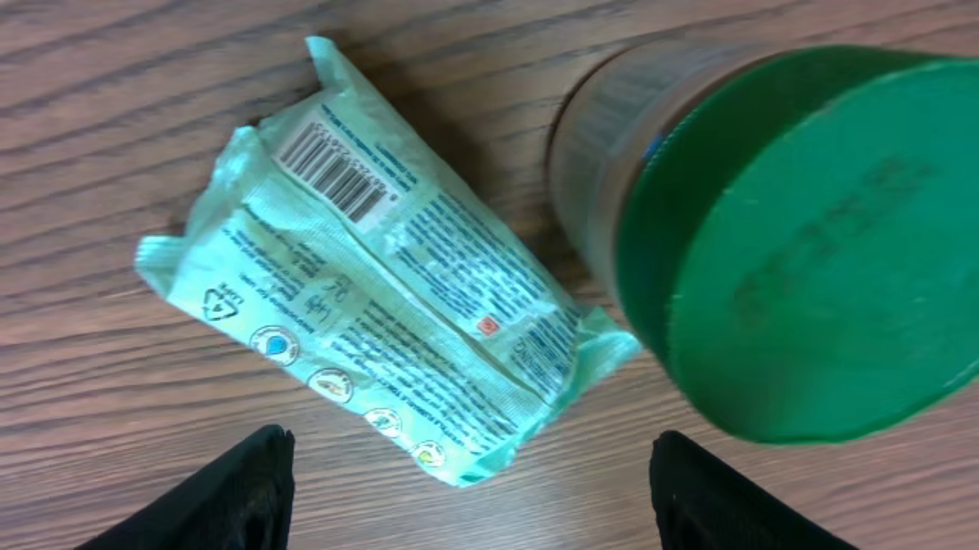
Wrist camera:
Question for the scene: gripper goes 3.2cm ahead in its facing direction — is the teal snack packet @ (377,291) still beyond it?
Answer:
Yes.
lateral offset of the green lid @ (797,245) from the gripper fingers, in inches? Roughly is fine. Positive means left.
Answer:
-2
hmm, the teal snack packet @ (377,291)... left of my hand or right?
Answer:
left
